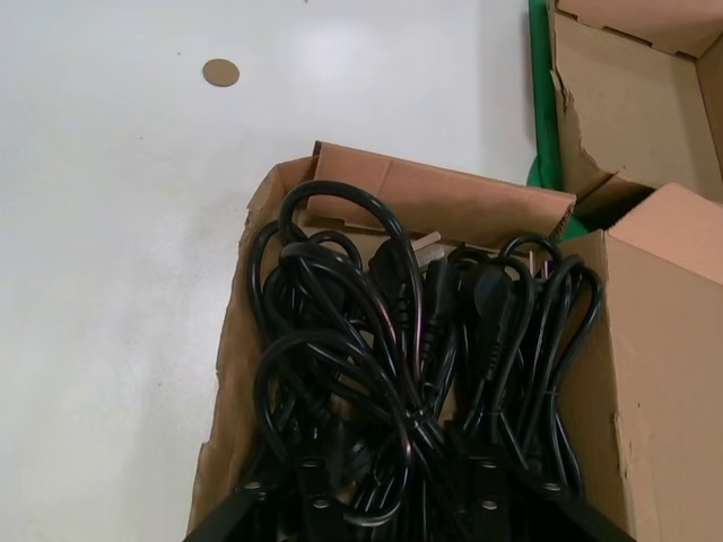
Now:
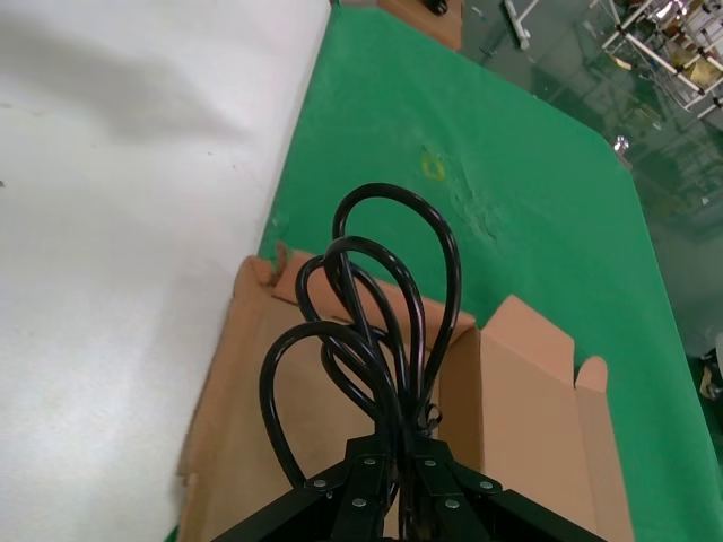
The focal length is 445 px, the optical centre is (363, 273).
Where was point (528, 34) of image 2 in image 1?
out of view
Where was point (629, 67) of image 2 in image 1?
out of view
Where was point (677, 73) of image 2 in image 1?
out of view
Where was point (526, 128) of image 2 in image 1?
out of view
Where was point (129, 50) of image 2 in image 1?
out of view
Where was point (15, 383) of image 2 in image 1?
[407, 63]
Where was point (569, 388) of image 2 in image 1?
out of view
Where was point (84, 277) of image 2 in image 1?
[419, 0]
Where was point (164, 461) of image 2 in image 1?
[515, 117]
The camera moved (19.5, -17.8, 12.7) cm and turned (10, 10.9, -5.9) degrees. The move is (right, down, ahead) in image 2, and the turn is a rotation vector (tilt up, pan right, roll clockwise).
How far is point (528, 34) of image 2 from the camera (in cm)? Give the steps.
In image 1: out of view, so can't triangulate
Estimated depth ~ 322.6 cm
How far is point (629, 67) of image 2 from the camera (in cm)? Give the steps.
In image 1: out of view, so can't triangulate
Estimated depth ~ 382.8 cm
